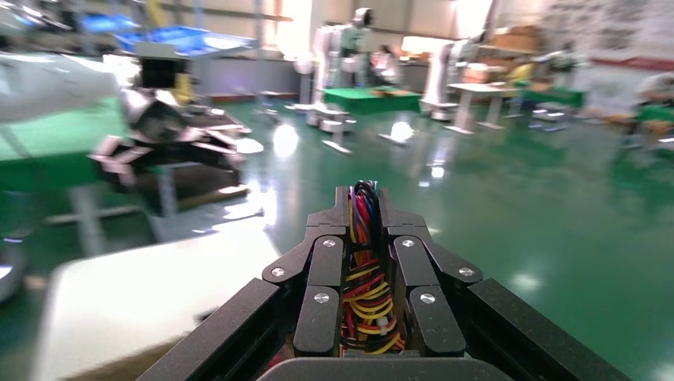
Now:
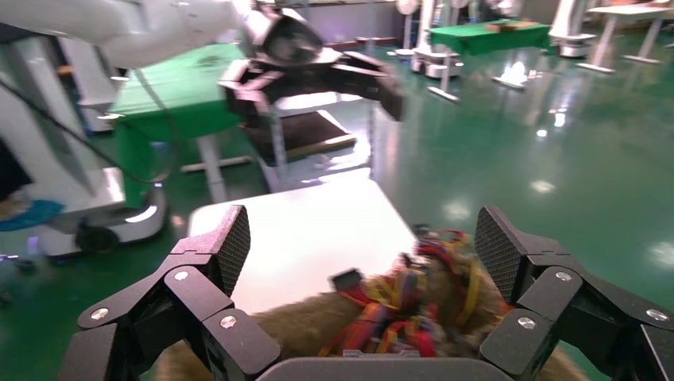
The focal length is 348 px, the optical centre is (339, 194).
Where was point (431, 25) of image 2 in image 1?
[324, 86]
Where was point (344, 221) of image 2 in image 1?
[230, 269]
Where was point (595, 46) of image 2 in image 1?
[457, 113]
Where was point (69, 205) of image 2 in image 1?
out of view
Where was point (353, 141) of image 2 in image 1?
[245, 192]
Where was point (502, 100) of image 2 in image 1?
[387, 154]
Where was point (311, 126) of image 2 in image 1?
[204, 176]
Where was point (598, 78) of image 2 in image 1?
[463, 139]
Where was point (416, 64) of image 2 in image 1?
[312, 119]
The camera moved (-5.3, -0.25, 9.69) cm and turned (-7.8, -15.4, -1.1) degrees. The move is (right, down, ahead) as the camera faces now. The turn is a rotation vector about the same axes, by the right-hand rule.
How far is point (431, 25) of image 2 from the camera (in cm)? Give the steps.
In image 1: (324, 86)
Lens distortion: small
Corrected for the turn = (324, 86) rotated by (7.8, 15.4, 1.1) degrees = (424, 28)
Parallax in x = 424 - 431 = -7 px, too small to triangulate
Depth ≈ 374.3 cm
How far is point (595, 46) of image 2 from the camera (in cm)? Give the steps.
In image 1: (457, 113)
Lens distortion: small
Corrected for the turn = (457, 113) rotated by (7.8, 15.4, 1.1) degrees = (587, 48)
Parallax in x = 587 - 595 = -8 px, too small to triangulate
Depth ≈ 449.4 cm
